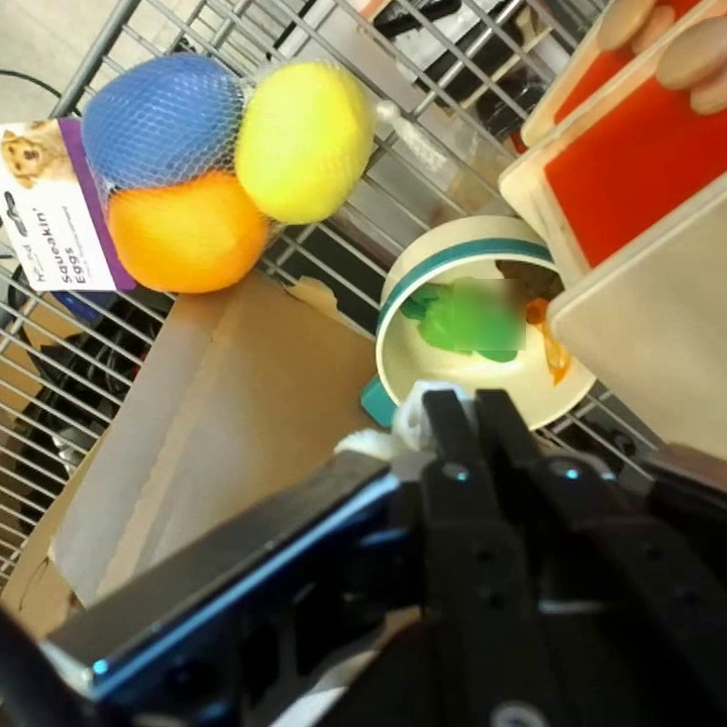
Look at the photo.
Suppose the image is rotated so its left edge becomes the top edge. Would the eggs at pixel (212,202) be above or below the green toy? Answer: Above.
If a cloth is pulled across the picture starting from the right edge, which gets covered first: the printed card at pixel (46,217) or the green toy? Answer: The green toy.
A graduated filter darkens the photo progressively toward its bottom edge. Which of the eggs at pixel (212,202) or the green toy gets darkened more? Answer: The green toy.
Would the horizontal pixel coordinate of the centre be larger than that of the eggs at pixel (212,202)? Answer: Yes.
